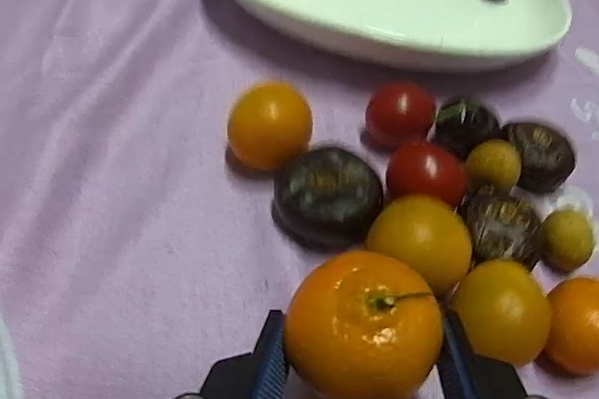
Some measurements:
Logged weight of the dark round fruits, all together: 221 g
Q: Could you tell me the width of the orange near 363,328 in cm? Round it. Answer in JSON.
A: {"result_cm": 4}
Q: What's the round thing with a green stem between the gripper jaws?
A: a small orange citrus fruit
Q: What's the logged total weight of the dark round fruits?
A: 221 g
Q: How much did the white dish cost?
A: Can't tell the dish's price from a photo.
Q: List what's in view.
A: Orange, yellow, red and dark round fruits, part of a white dish, a light purple cloth and dark gripper jaws.
